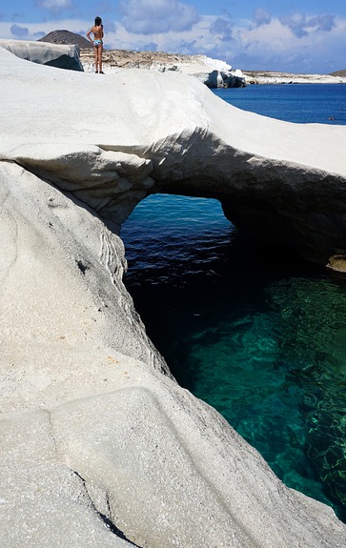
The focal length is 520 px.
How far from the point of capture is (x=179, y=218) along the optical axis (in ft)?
56.3

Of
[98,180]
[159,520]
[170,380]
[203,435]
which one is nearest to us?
[159,520]

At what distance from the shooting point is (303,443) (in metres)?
7.41

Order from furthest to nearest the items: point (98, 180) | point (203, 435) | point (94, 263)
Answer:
point (98, 180), point (94, 263), point (203, 435)

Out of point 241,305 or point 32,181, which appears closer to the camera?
point 32,181

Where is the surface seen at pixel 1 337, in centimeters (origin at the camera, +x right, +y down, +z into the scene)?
(-164, 61, 498)

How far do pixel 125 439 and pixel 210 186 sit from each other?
785 centimetres

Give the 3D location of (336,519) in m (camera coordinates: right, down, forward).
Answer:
(1.52, 2.27, 4.82)

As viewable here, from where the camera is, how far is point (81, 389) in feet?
14.7

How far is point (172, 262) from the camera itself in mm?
13451

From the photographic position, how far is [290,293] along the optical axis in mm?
11751

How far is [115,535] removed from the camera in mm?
2993

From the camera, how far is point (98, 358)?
4.91 metres

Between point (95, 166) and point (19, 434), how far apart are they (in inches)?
190

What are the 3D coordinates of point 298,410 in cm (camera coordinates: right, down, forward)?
(196, 212, 807)

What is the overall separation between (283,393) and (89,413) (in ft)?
16.9

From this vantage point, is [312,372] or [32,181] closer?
[32,181]

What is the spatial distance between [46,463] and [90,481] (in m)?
0.32

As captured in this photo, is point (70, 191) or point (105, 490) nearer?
point (105, 490)

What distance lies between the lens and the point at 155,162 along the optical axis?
29.2 ft

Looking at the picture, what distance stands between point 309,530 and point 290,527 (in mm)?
264

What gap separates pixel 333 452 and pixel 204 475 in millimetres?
4030

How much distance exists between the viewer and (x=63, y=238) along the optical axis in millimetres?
6377
